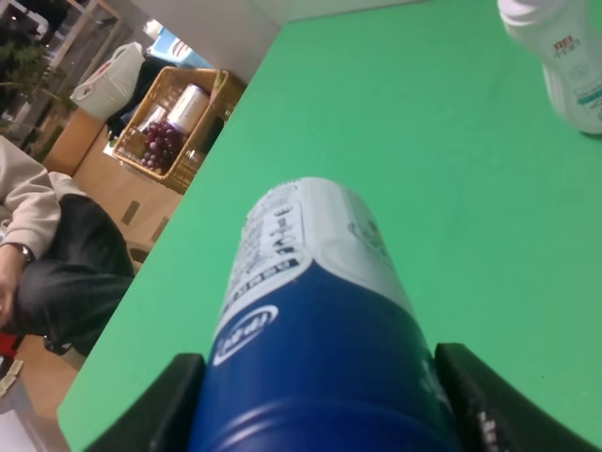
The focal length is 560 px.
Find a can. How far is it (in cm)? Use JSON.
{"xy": [186, 112], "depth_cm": 140.8}
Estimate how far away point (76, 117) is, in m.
4.201
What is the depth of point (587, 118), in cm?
35.8
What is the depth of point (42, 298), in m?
1.155
